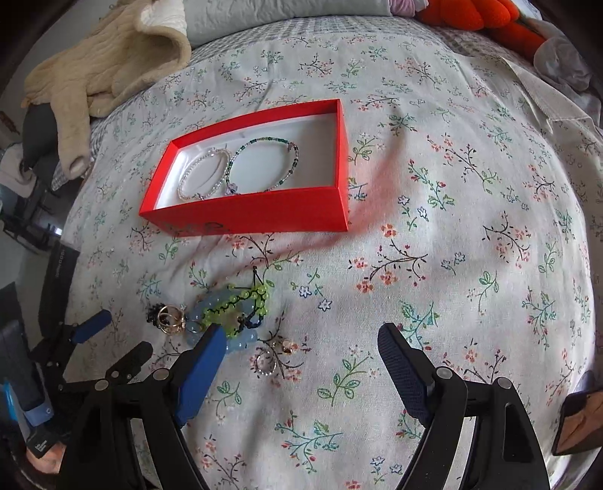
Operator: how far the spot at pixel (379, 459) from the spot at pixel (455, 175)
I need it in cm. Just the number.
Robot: 24
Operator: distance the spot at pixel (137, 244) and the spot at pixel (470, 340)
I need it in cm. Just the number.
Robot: 34
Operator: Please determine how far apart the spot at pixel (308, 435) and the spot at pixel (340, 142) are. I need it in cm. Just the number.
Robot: 20
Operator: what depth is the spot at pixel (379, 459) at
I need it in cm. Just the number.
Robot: 11
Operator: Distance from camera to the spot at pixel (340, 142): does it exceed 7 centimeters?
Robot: yes
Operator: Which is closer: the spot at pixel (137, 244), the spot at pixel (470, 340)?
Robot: spot at pixel (470, 340)
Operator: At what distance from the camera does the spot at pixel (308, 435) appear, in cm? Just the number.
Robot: 13
